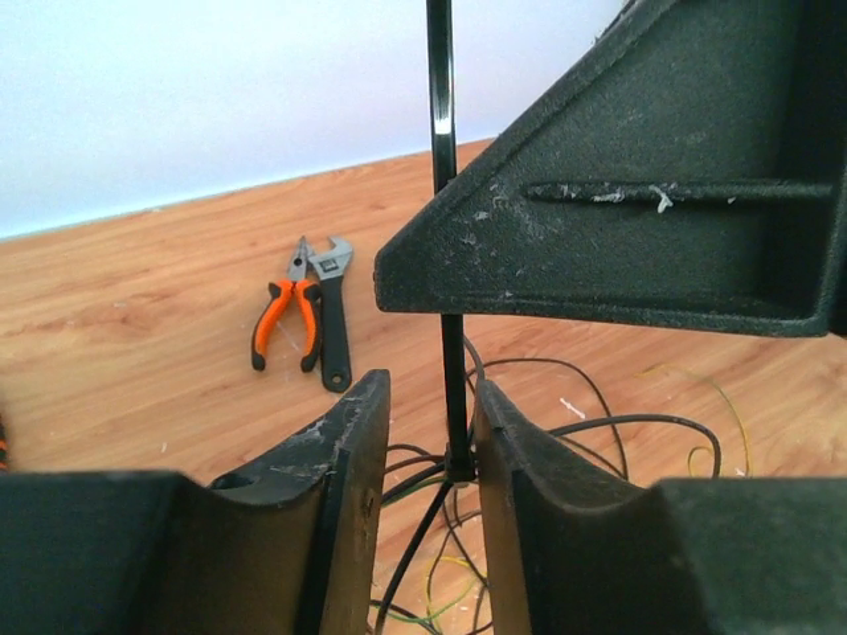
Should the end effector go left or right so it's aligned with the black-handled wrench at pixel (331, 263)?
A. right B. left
B
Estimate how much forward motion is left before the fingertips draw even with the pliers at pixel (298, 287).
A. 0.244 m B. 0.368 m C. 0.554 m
A
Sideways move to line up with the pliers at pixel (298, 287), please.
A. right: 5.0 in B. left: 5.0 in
B
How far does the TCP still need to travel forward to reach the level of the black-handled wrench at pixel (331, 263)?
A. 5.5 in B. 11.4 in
B
